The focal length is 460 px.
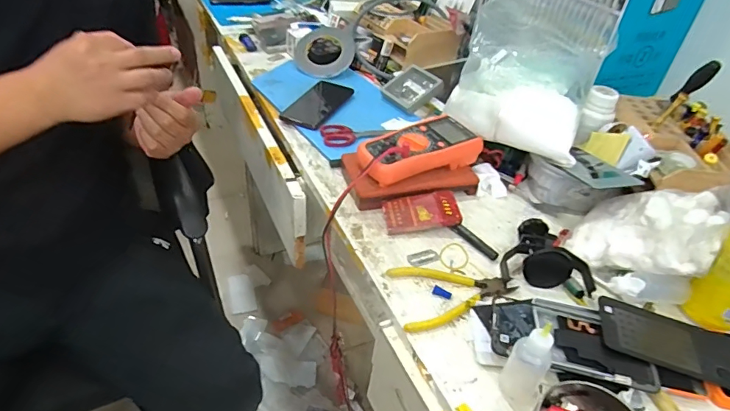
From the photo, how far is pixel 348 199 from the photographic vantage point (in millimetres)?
672

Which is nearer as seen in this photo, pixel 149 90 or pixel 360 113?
pixel 149 90

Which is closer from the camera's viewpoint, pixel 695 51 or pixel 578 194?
pixel 578 194

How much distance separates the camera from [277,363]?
1.295 metres

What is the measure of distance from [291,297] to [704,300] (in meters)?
1.229

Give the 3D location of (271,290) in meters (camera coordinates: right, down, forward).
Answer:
(-0.321, 0.291, 1.590)

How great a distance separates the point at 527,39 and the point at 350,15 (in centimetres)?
50.9

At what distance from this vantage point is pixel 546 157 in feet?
2.160

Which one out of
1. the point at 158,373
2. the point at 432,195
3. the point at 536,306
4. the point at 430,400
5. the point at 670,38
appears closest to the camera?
the point at 430,400

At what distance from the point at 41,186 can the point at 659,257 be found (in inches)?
32.85

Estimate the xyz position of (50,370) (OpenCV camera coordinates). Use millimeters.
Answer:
(-466, 243, 688)

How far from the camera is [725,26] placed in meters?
0.865

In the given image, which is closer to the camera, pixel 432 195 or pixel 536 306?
pixel 536 306

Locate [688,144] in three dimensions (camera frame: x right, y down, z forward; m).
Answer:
(0.476, -0.089, 0.683)

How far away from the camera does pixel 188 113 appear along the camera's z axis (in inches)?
26.70

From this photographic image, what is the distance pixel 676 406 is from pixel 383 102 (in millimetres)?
662

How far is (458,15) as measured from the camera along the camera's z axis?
92.5cm

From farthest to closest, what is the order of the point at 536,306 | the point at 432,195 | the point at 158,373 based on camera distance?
the point at 158,373
the point at 432,195
the point at 536,306

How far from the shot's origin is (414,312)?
529mm

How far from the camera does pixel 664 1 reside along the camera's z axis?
0.784 m

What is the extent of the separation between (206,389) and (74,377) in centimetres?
19.4

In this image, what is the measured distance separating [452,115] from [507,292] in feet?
1.075

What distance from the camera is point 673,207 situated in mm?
561
